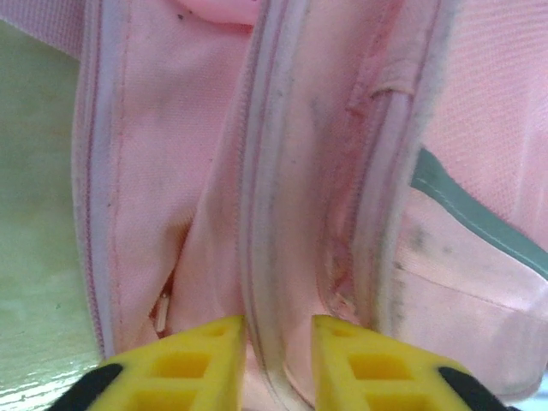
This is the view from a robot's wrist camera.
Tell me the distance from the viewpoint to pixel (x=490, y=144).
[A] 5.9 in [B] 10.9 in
[A] 5.9 in
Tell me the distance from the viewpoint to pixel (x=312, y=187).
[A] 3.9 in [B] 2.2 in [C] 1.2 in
[A] 3.9 in
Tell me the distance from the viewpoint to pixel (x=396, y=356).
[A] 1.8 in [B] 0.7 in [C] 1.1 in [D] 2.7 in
[D] 2.7 in
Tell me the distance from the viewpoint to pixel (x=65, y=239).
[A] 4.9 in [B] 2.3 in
[A] 4.9 in
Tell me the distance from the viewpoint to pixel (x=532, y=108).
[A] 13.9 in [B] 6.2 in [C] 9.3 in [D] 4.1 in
[B] 6.2 in
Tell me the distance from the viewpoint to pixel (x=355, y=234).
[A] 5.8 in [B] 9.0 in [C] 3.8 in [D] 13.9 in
[C] 3.8 in
